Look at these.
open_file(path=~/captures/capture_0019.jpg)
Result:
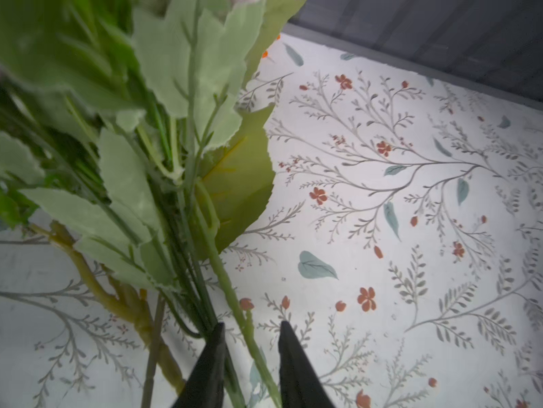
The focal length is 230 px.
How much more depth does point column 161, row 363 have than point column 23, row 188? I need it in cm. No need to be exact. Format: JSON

{"result_cm": 3}

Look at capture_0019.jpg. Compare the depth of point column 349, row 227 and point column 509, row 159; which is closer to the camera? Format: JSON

{"result": "point column 349, row 227"}

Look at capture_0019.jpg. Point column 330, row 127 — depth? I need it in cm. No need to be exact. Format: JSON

{"result_cm": 22}

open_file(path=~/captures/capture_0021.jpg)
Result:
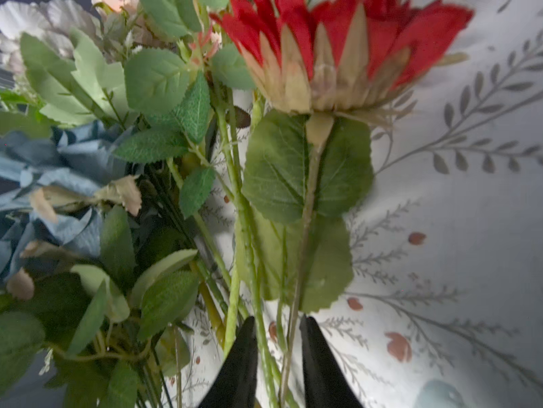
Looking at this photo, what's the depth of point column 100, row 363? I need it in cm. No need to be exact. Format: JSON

{"result_cm": 14}

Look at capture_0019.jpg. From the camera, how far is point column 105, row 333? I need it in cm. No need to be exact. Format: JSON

{"result_cm": 12}

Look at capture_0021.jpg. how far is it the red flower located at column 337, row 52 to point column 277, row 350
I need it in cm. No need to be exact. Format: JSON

{"result_cm": 16}

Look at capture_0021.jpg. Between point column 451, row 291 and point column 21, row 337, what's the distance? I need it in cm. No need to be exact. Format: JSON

{"result_cm": 20}

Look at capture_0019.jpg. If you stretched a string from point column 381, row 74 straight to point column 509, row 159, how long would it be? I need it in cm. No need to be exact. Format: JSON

{"result_cm": 17}

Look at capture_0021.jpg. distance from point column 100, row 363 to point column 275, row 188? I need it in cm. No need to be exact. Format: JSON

{"result_cm": 15}

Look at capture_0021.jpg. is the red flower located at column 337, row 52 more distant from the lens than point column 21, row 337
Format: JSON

{"result": false}

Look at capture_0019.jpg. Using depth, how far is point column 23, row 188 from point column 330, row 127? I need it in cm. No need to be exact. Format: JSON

{"result_cm": 21}

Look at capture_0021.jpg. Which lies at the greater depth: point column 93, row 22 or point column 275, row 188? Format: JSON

{"result": "point column 93, row 22"}

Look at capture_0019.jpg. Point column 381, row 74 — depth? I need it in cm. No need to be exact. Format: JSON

{"result_cm": 26}

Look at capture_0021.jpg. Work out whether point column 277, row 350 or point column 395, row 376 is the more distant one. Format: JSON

{"result": "point column 277, row 350"}

